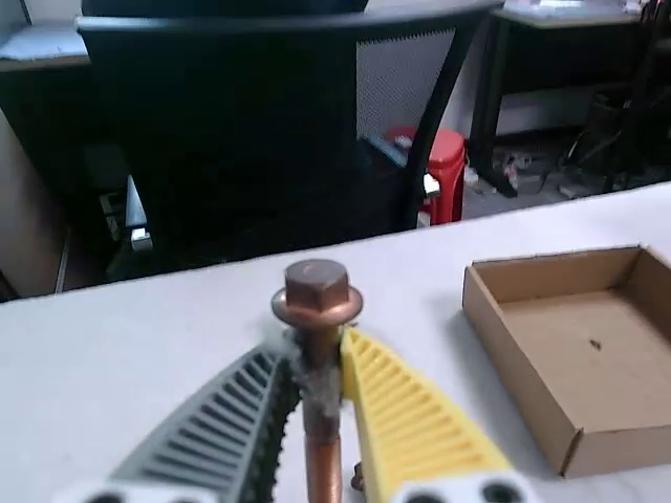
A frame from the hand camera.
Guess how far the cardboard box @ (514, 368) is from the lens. 30.9 cm.
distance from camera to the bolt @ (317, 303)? 11.2 cm.
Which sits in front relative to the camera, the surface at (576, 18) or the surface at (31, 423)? The surface at (31, 423).
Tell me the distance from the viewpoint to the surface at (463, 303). 39.3 cm.
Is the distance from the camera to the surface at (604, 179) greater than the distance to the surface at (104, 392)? Yes.
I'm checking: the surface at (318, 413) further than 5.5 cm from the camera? Yes.
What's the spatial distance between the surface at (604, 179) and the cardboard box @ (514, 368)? 216.2 cm.
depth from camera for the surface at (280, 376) 11.1 cm.
